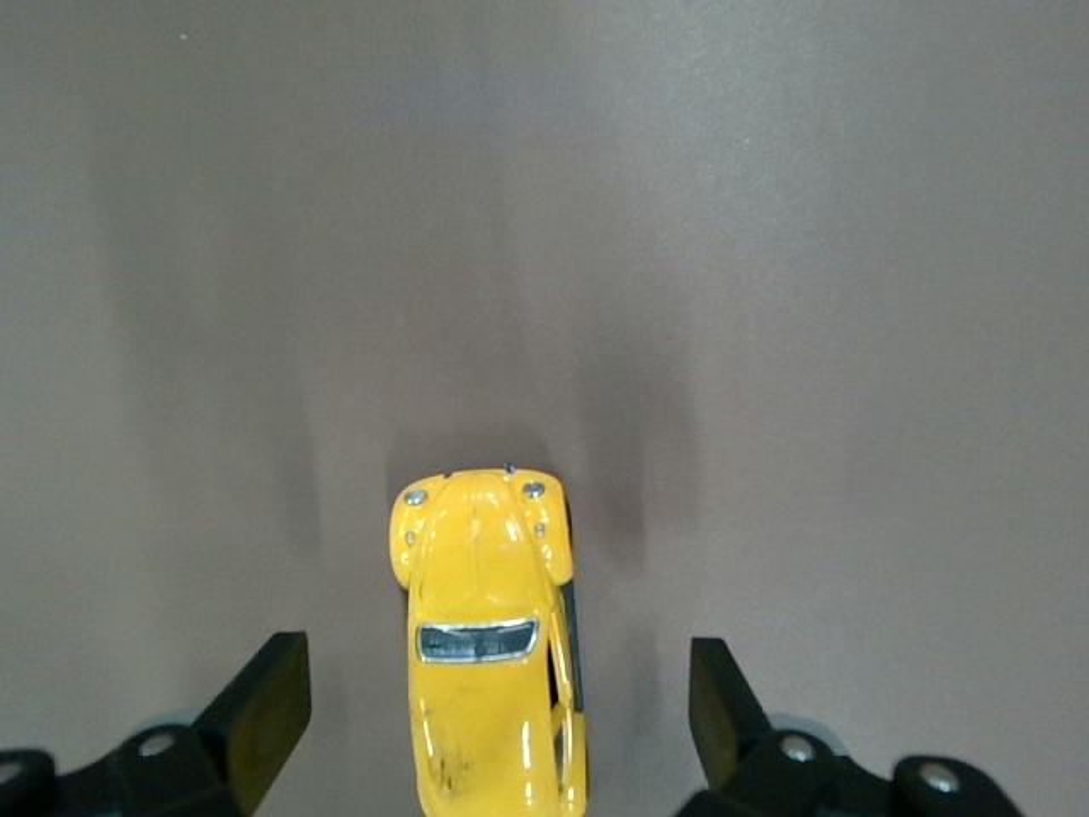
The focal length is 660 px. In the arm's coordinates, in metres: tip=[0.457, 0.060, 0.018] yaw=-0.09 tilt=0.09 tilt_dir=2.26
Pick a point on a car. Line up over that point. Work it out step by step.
Car: pixel (482, 560)
Spot straight below the gripper: (505, 650)
Error right in the picture ≈ -0.005 m
Error up in the picture ≈ 0.023 m
Picture right, in the arm's axes = (cos(yaw), sin(yaw)) = (cos(-0.09), sin(-0.09)) = (0.996, -0.090)
Picture up, in the arm's axes = (-sin(yaw), cos(yaw)) = (0.090, 0.996)
Move = error right × picture right + error up × picture up = -0.005 × (0.996, -0.090) + 0.023 × (0.090, 0.996) = (-0.003, 0.023) m
Target = tip + move = (0.457, 0.060) + (-0.003, 0.023) = (0.454, 0.083) m
Distance to move = √((-0.003)² + 0.023²) = 0.023 m
Already lined up (within 0.02 m)? 0.023 ≥ 0.02, so no
